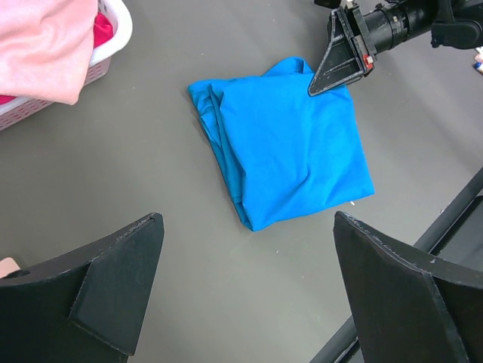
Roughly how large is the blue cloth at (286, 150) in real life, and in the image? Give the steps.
True size ≈ 20.4 cm
Opposite edges: (263, 75), (306, 214)
Size in pixels = √((306 - 263)² + (214 - 75)²) = 145 px
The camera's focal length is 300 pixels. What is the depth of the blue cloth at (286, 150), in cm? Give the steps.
Depth = focal length · true size / size in pixels = 300 · 20.4 / 145 = 42.2 cm
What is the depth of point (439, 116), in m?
0.527
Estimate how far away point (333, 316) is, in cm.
42.0
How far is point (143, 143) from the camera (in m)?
0.392
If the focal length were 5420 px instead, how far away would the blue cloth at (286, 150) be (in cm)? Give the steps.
Depth = focal length · true size / size in pixels = 5420 · 20.4 / 145 = 762.5 cm
